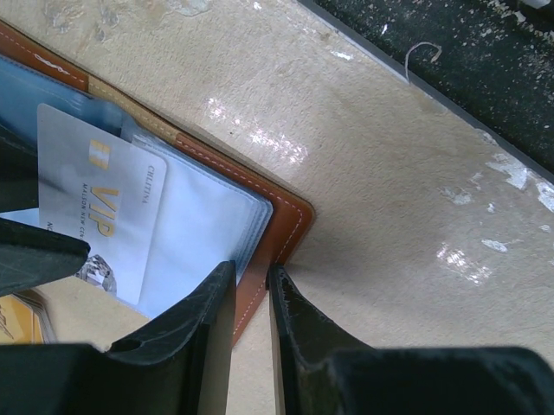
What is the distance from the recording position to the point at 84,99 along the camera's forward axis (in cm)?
13.9

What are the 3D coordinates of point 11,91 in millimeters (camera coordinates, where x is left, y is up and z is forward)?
(106, 46, 146)

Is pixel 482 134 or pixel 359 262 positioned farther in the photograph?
pixel 359 262

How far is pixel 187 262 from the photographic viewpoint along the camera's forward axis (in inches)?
6.27

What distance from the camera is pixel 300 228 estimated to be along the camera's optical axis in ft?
0.451

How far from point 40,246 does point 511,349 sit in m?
0.134

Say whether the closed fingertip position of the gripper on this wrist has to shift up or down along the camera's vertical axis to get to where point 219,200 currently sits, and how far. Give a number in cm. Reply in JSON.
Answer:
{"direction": "up", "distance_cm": 2.8}

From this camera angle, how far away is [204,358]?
0.070 m

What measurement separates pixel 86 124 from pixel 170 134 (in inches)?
1.25

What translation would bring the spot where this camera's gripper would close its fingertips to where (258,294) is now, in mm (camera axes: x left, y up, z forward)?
(-2, -12, 13)

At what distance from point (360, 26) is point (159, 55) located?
0.069 metres

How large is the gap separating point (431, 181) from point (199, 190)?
80 millimetres

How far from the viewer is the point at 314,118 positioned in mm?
120

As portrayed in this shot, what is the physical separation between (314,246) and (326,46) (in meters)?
0.070

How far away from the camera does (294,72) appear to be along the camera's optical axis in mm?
116

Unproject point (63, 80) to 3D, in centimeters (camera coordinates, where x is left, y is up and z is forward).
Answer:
(8.5, 5.0, 14.5)

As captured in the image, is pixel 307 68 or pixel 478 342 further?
pixel 478 342

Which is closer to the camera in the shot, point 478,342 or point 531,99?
point 531,99

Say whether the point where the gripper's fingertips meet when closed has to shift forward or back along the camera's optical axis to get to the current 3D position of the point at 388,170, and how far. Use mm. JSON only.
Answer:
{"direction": "back", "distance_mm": 29}

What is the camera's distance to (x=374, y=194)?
12.4 cm

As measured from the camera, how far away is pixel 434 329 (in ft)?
0.456

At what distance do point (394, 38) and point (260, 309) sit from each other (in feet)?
0.391

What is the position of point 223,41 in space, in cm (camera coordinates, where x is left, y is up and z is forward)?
(1.7, 5.3, 12.0)

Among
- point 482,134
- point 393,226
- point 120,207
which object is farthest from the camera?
point 120,207

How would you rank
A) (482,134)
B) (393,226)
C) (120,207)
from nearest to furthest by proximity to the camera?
(482,134) < (393,226) < (120,207)

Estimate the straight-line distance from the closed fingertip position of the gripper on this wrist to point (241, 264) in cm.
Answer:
0.5

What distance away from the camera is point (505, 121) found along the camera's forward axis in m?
0.116
